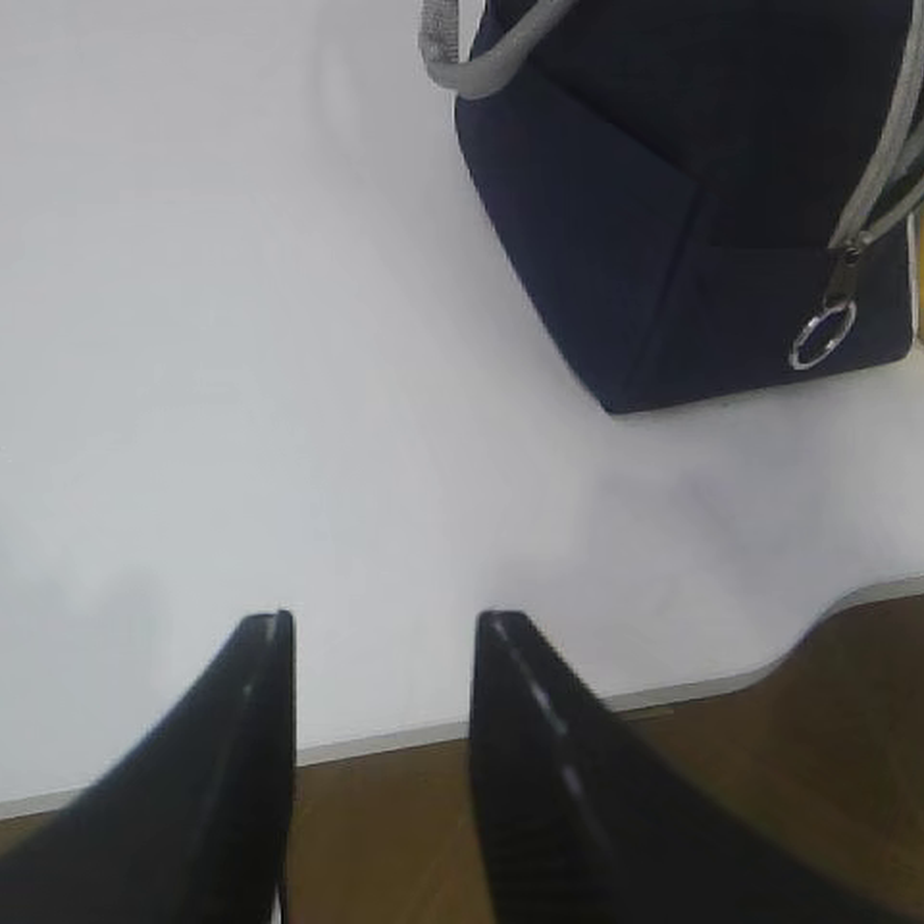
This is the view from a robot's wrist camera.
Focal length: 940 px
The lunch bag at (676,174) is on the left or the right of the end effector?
Right, no doubt.
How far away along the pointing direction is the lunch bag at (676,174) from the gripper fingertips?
Close to 0.231 meters.
